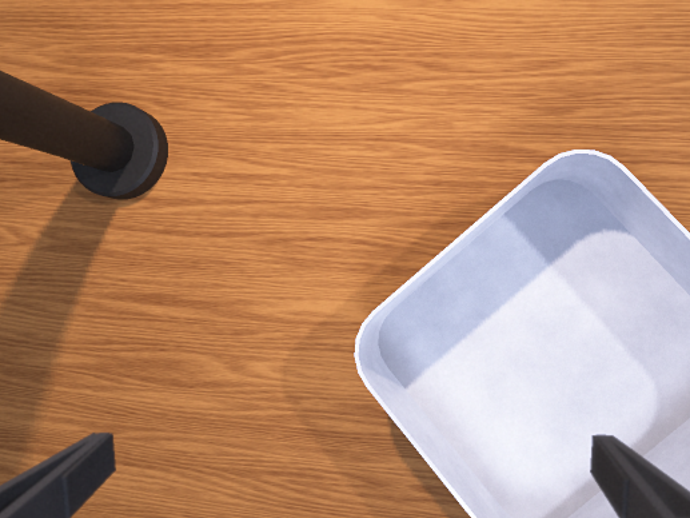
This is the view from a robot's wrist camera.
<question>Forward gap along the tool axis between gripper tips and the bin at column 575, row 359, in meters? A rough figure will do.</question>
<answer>0.32 m.</answer>
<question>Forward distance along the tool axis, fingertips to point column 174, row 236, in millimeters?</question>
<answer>387 mm.</answer>
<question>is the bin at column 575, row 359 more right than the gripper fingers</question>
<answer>Yes.</answer>
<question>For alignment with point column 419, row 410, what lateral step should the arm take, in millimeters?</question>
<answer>Right by 28 mm.</answer>
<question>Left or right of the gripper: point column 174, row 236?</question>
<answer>Left.</answer>
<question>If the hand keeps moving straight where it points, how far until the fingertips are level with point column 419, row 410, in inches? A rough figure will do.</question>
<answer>12 in.</answer>
